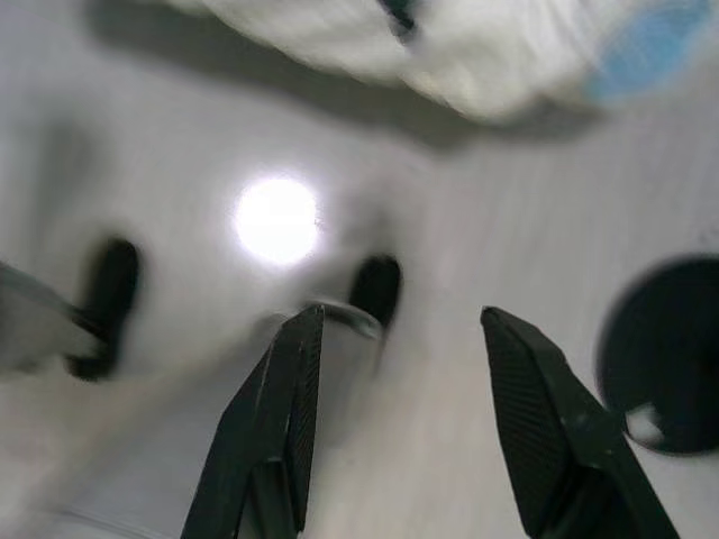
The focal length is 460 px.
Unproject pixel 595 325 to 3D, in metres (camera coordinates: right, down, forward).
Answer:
(0.340, 0.086, 0.656)

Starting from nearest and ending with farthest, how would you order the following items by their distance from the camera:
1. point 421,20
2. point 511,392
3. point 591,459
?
1. point 591,459
2. point 511,392
3. point 421,20

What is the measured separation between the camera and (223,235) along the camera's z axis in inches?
24.89

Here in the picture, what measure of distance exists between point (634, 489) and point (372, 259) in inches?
22.15

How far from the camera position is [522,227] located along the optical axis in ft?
2.133

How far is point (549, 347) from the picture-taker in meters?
0.091

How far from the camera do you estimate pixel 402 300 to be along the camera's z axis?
62.5 centimetres

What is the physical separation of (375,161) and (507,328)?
1.840ft

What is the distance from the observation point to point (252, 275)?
0.624 m

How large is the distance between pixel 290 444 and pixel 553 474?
0.043 metres

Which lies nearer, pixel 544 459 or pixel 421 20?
pixel 544 459

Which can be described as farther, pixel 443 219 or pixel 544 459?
pixel 443 219

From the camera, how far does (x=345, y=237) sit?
629mm

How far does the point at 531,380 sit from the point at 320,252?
0.549 m

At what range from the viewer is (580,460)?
6.7cm

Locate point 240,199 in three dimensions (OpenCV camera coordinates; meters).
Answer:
(-0.165, -0.092, 0.636)

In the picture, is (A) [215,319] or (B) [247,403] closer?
(B) [247,403]

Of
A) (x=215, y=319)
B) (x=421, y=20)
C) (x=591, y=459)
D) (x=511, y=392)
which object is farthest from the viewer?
(x=215, y=319)

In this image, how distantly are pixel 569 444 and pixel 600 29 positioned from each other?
1.121ft

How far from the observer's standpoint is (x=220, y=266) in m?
0.629

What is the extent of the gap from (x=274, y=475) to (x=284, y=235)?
57.1 centimetres

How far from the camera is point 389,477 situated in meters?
0.628

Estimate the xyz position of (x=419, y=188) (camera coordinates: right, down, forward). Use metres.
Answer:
(0.084, -0.108, 0.639)
